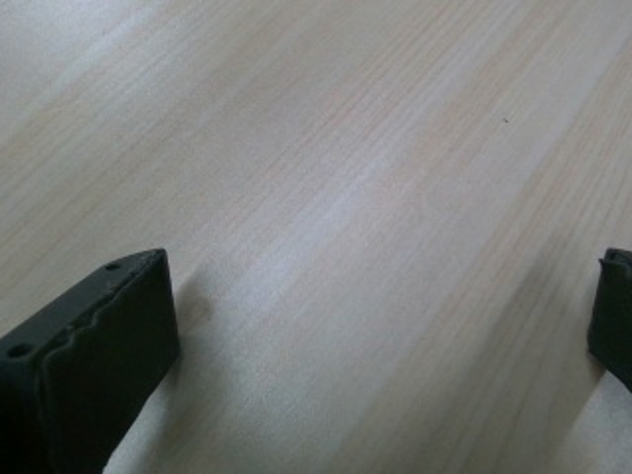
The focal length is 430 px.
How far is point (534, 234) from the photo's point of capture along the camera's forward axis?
10.3 cm

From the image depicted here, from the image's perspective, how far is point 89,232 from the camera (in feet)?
0.355

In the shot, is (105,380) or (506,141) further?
(506,141)

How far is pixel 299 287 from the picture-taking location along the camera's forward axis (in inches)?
3.97

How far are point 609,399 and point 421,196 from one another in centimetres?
6.2

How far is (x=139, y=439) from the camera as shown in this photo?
0.091 metres

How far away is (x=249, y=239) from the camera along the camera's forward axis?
106 mm

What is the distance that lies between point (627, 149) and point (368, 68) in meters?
0.074

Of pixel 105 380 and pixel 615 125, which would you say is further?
pixel 615 125

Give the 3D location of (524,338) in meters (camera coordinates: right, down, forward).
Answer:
(0.047, 0.023, 0.094)

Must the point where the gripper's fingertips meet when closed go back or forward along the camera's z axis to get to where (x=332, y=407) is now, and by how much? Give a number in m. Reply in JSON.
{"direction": "back", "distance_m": 0.022}

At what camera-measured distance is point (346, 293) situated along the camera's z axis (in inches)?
3.93

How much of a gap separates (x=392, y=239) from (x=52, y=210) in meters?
0.085

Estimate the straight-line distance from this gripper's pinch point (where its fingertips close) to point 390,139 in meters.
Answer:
0.034

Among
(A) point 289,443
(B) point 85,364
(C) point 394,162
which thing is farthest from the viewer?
(C) point 394,162

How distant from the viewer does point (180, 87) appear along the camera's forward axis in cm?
12.3

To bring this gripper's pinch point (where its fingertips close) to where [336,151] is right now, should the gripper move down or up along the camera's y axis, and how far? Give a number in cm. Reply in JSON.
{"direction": "up", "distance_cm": 3.0}

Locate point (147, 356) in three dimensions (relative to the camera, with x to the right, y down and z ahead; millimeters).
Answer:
(-29, 21, 76)

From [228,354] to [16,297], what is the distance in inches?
2.05

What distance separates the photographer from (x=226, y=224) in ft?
0.352

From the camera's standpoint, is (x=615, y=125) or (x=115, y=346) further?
(x=615, y=125)

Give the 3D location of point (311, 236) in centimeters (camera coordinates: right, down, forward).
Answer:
(-0.1, 0.0, 10.5)

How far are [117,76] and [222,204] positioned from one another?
0.173ft

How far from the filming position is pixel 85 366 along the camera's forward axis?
0.062 meters

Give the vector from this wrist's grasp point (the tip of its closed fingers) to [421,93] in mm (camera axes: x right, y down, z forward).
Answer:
(14, -48, 6)

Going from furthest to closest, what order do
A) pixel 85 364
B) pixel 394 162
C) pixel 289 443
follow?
pixel 394 162 → pixel 289 443 → pixel 85 364

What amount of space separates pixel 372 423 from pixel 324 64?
3.79 inches
